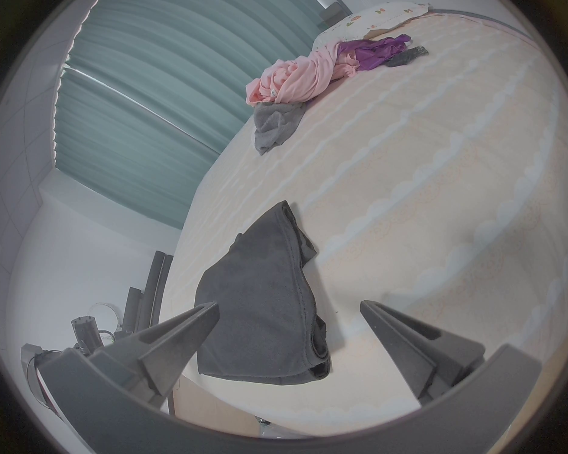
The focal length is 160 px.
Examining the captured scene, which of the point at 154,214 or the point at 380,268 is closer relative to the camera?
the point at 380,268

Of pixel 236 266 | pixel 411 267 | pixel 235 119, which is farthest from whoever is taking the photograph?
pixel 235 119

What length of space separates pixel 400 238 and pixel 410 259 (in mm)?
20

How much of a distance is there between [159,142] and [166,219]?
132.1cm

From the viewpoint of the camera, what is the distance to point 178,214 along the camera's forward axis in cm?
214.6

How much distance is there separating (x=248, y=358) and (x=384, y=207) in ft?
0.719

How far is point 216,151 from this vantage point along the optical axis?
1.521 meters

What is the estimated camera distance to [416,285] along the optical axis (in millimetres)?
88

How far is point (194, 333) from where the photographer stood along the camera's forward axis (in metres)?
0.065

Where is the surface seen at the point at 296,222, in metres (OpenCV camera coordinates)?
(0.017, -0.006, 0.208)

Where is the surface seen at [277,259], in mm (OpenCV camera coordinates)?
(-8, 40, 190)

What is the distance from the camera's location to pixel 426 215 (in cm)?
10.0

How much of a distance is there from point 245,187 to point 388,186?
341mm

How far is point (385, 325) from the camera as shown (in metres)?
0.060

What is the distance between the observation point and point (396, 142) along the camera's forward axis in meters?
0.140

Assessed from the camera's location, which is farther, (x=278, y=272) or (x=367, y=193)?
(x=278, y=272)

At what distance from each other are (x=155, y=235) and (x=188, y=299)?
2.378 m

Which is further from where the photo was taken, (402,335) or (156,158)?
(156,158)

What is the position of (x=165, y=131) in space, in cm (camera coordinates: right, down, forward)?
(-122.7, -98.0, 121.9)

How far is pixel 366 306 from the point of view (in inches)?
3.16

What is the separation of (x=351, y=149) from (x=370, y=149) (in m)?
0.030

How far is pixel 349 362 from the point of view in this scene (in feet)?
0.315

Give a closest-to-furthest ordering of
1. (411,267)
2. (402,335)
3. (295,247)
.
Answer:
1. (402,335)
2. (411,267)
3. (295,247)
